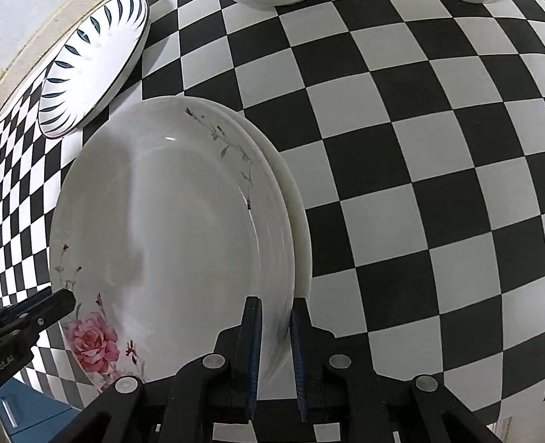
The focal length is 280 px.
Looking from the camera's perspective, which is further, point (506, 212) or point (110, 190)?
point (110, 190)

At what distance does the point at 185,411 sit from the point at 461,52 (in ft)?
0.80

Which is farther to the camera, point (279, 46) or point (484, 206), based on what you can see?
point (279, 46)

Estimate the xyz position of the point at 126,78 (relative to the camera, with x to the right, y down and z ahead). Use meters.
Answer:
(-0.130, -0.129, 0.208)

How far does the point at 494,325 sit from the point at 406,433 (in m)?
0.12

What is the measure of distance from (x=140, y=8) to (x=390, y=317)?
34.6 centimetres

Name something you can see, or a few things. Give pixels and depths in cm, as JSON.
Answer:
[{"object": "black-and-white checkered cloth", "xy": [459, 150], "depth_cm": 14.2}, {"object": "blue-petal plate", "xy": [95, 58], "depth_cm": 24.1}]

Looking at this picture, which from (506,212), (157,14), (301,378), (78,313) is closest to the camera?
(301,378)

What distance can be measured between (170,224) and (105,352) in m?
0.11

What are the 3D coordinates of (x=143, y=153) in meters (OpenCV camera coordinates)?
(-0.088, -0.047, 0.175)

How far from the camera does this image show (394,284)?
0.488 feet

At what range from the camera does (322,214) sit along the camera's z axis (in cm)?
16.3

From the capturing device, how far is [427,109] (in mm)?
148

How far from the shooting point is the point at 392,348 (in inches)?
5.73

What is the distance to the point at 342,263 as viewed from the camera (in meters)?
0.16

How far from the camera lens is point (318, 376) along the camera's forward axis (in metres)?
0.07

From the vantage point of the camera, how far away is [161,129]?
0.534 ft

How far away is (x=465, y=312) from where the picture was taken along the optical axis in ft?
0.44
